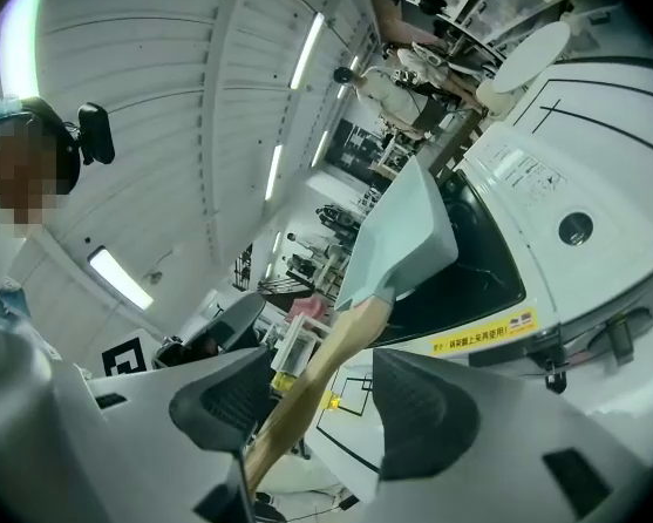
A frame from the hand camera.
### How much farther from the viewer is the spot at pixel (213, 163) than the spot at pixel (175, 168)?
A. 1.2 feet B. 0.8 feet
A

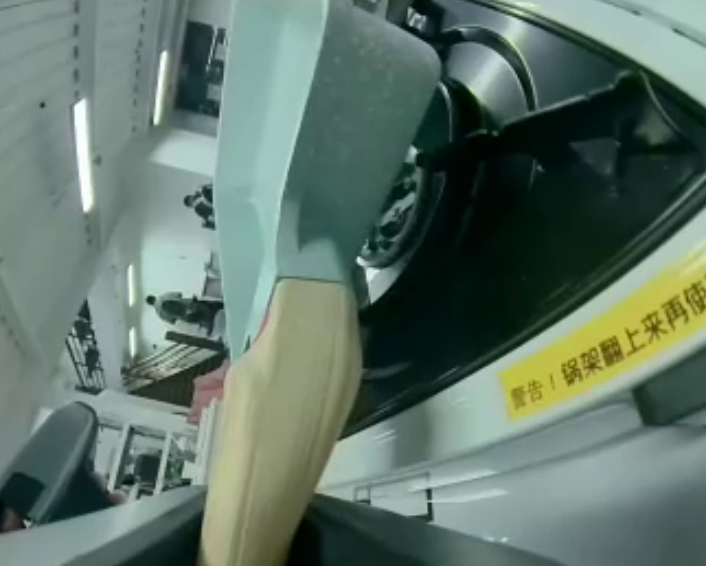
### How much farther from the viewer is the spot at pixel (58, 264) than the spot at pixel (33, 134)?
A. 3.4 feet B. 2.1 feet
A

